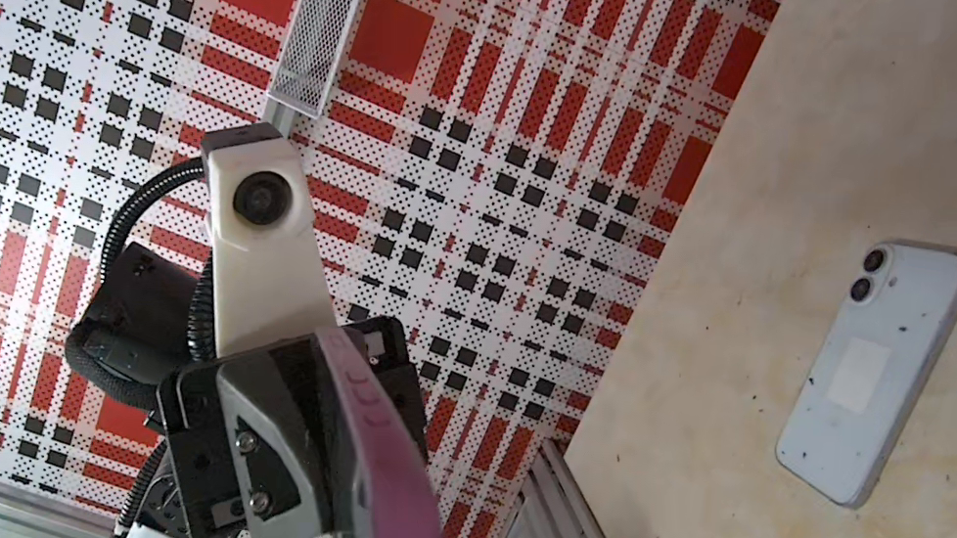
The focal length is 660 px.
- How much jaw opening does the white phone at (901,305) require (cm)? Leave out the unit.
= 6
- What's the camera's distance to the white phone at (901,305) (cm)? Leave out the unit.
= 38
